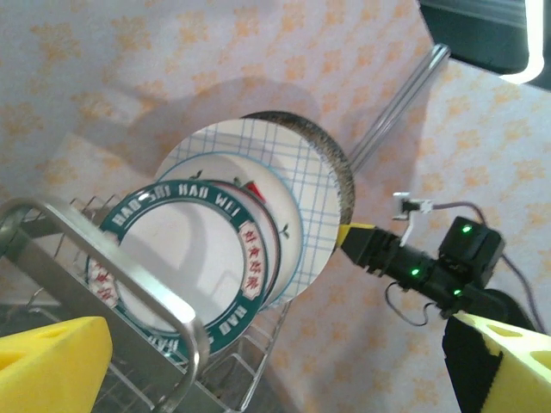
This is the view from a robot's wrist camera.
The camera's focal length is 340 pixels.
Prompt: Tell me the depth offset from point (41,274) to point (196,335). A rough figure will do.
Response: approx. -4 cm

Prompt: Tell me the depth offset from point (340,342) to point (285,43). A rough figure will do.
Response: approx. -23 cm

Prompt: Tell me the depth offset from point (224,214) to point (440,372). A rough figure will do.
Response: approx. 35 cm

